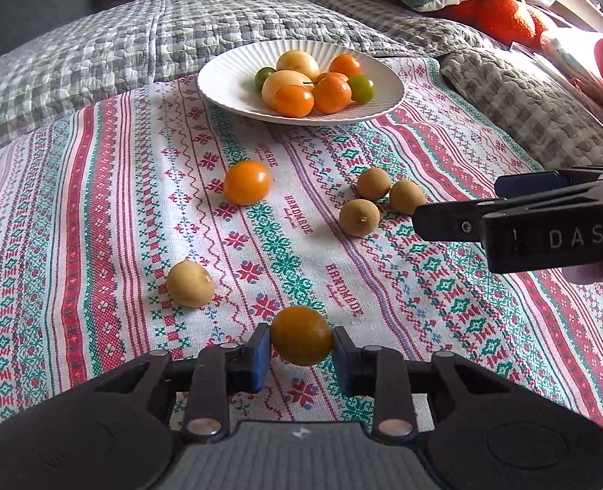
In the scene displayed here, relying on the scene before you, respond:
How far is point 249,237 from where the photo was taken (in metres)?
0.22

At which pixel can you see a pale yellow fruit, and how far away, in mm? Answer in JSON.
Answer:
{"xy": [190, 284], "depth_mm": 166}

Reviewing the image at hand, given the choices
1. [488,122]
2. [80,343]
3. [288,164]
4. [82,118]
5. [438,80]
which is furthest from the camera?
[438,80]

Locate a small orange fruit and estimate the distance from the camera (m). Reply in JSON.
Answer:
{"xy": [302, 335], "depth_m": 0.139}

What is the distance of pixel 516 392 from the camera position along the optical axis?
63 millimetres

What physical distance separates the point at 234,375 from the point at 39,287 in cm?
18.7

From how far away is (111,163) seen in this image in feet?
0.84

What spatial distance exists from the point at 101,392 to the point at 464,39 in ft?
1.97

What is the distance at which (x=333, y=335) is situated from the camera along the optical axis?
0.14 meters

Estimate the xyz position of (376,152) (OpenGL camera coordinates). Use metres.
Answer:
(0.067, 0.083, -0.277)

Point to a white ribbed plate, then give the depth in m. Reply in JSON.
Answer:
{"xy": [232, 86], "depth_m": 0.303}

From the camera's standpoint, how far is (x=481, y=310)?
0.19 meters

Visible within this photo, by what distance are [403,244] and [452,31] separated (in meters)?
0.43

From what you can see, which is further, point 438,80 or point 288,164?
point 438,80

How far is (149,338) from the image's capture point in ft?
0.53

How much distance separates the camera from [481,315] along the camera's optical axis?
0.605 feet

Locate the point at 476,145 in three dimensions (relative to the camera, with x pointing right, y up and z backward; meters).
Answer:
(0.189, 0.109, -0.305)

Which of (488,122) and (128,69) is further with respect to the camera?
(488,122)

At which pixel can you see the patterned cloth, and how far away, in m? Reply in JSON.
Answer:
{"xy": [397, 290], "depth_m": 0.197}

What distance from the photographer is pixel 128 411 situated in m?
0.06

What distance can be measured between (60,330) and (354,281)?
192 mm
